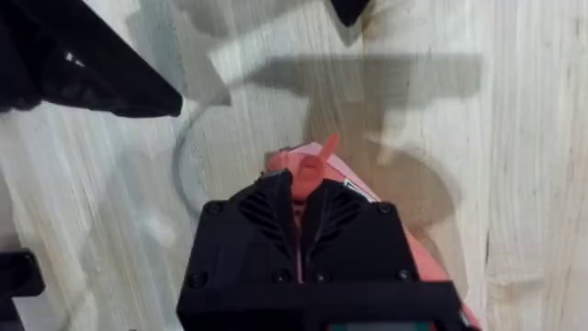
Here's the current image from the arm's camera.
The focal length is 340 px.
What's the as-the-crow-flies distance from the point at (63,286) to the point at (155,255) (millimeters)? Estimated: 105mm.
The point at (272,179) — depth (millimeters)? 184mm or so.
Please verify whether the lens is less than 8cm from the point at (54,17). Nope.
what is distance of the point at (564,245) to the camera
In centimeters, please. Estimated at 27.3cm.
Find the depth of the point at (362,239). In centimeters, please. 14.7cm from the camera.
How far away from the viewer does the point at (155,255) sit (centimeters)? Around 30.6cm.
